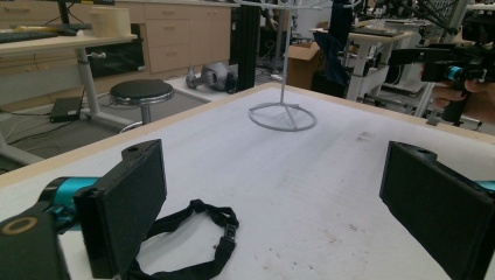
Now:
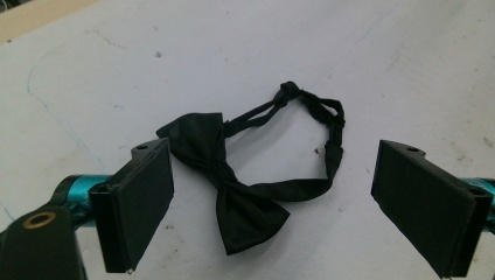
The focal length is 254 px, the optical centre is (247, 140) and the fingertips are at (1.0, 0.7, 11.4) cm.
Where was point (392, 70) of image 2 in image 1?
[280, 186]
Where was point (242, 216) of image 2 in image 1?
out of view
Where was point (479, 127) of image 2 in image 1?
[345, 218]
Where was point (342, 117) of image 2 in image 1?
[234, 218]
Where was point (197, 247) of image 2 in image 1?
out of view
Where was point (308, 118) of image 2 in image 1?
[211, 224]
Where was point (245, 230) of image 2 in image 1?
out of view
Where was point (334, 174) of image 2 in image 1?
[225, 261]
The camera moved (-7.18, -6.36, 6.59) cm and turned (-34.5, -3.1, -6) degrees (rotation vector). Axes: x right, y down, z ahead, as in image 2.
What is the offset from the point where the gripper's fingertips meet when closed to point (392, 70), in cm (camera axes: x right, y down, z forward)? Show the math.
Same point in image 1: (280, 186)
Lens distortion: small
Without the rotation = (280, 186) rotated by (34.5, 3.1, 6) degrees = (301, 30)
Shift in x = 301 − 392 = -91 px
Pixels from centre = 301 − 247 = 54 px
Depth = (focal length × move right − pixels from centre × move ahead) ÷ shift = (254 × (-7.18) − 54 × 6.59) ÷ (-91) = (-1823.72 − 355.86) ÷ (-91) = -2179.58 ÷ (-91) = 24.0 cm
Right of the camera = (x − centre x) × depth ÷ focal length = (392 − 247) × 24.0 ÷ 254 = 13.7 cm
Down from the camera = (y − centre y) × depth ÷ focal length = (70 − 140) × 24.0 ÷ 254 = -6.6 cm
Offset = (right, down, depth) − fingertips = (13.7, -6.6, 24.0) − (1.0, 0.7, 11.4) = (12.7, -7.3, 12.6) cm
Between the fingers? no
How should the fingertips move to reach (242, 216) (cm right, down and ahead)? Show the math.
Same point in image 1: out of view, so can't triangulate
Depth by eye ≈ 14.9 cm
Right of the camera = (x − centre x) × depth ÷ focal length = (242 − 247) × 14.9 ÷ 254 = -0.3 cm
Down from the camera = (y − centre y) × depth ÷ focal length = (216 − 140) × 14.9 ÷ 254 = 4.5 cm
Offset = (right, down, depth) − fingertips = (-0.3, 4.5, 14.9) − (1.0, 0.7, 11.4) = (-1.3, 3.8, 3.5) cm
Between the fingers? no
